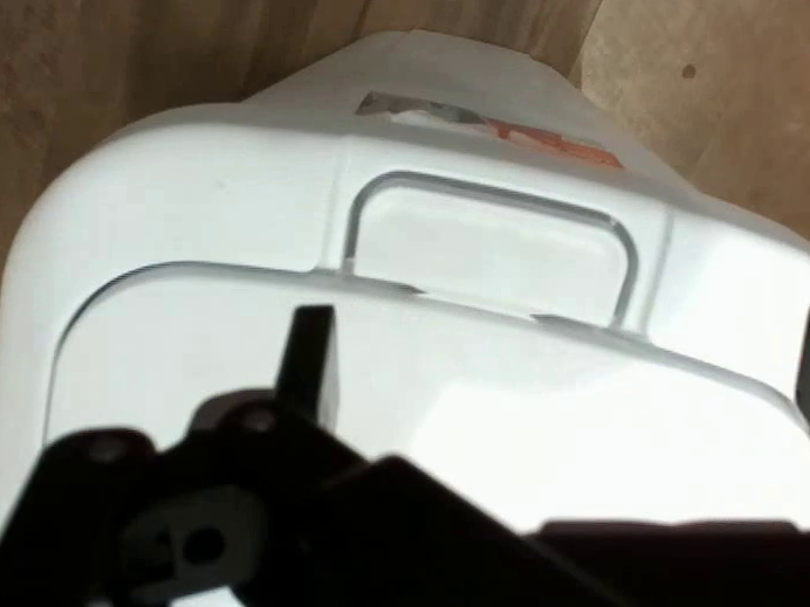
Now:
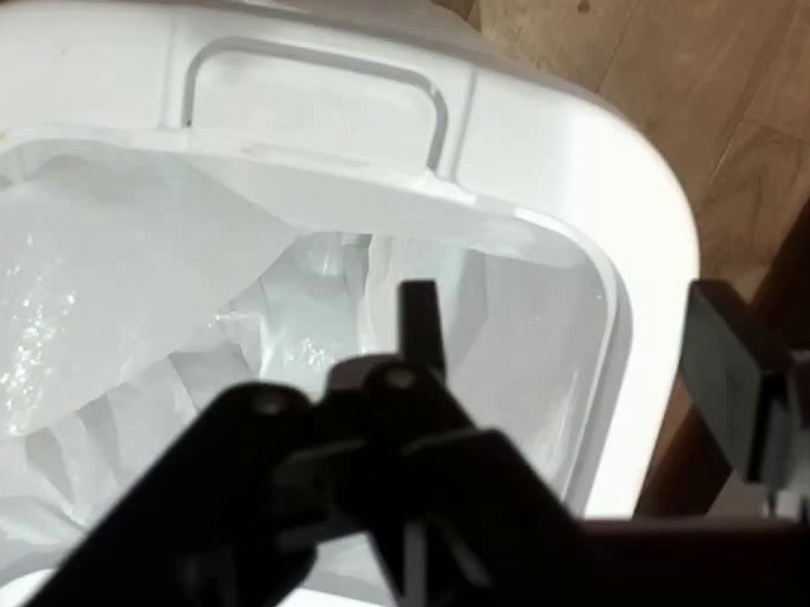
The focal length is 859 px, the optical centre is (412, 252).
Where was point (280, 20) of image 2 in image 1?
[453, 151]
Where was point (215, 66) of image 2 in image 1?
[383, 202]
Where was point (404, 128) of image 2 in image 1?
[591, 276]
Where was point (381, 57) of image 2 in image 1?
[564, 198]
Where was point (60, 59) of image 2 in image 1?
[216, 190]
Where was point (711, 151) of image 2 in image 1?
out of view
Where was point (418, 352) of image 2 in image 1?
on the gripper
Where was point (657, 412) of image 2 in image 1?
out of view
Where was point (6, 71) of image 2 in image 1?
[157, 202]
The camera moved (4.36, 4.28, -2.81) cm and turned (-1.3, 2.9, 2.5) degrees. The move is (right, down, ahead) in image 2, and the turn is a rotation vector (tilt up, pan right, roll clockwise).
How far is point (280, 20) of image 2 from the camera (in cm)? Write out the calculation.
Same point in image 1: (453, 151)
Lens distortion: small
Without the rotation = (453, 151) rotated by (1.3, -2.9, -2.5) degrees = (405, 131)
Shift in x = 405 − 280 = 125 px
Pixels from centre = 405 − 412 = -7 px
Depth = (focal length × move right − pixels from centre × move ahead) ÷ shift = (859 × 4.36 − (-7) × (-2.81)) ÷ 125 = (3745.24 − 19.67) ÷ 125 = 3725.57 ÷ 125 = 29.8 cm
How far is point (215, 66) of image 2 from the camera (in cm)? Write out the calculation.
Same point in image 1: (383, 202)
Lens distortion: small
Without the rotation = (383, 202) rotated by (1.3, -2.9, -2.5) degrees = (337, 185)
Shift in x = 337 − 215 = 122 px
Pixels from centre = 337 − 412 = -75 px
Depth = (focal length × move right − pixels from centre × move ahead) ÷ shift = (859 × 4.36 − (-75) × (-2.81)) ÷ 122 = (3745.24 − 210.75) ÷ 122 = 3534.49 ÷ 122 = 29.0 cm
